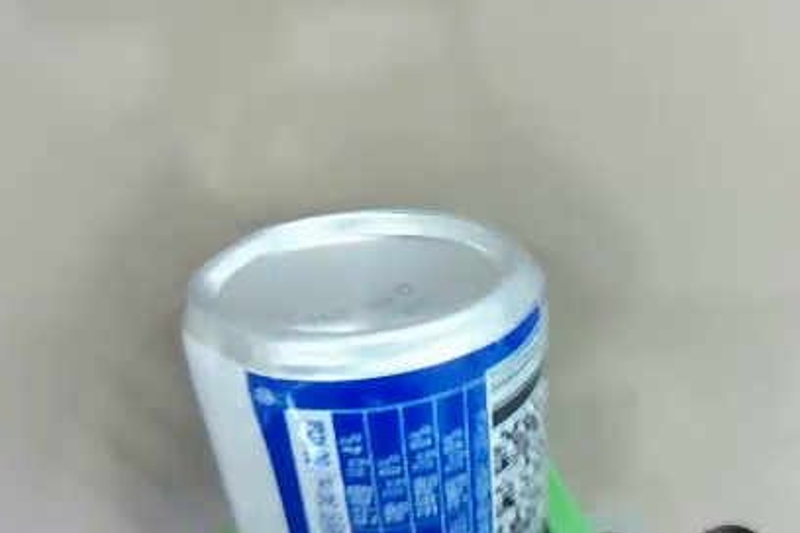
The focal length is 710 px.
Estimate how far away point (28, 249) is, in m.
0.114
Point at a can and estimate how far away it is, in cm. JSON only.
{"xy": [365, 345], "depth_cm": 8.3}
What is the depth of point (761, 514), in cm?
19.0
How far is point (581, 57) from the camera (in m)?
0.126
